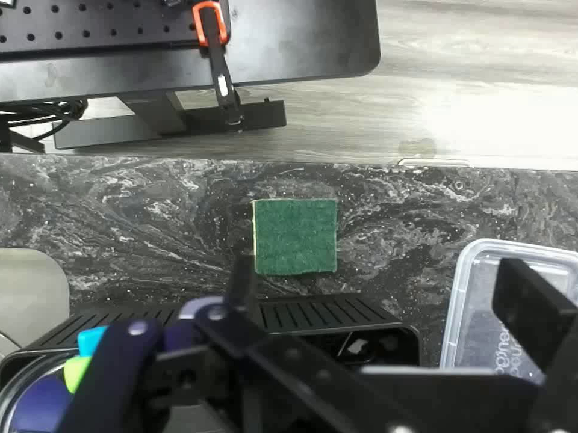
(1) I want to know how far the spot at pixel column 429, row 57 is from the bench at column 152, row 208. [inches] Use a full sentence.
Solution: The distance of the spot at pixel column 429, row 57 from the bench at column 152, row 208 is about 48.6 inches.
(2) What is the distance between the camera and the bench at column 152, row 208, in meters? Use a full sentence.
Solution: Relative to the camera, the bench at column 152, row 208 sits at a depth of 0.424 meters.
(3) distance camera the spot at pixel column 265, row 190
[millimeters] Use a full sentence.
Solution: From where the picture was taken, the spot at pixel column 265, row 190 is about 438 millimeters away.
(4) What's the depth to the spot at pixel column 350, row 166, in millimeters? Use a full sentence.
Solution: From the lens, the spot at pixel column 350, row 166 is about 450 millimeters away.
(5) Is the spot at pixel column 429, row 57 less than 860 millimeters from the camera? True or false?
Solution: false
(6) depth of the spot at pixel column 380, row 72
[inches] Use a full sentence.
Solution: The spot at pixel column 380, row 72 sits 53.8 inches from the camera.
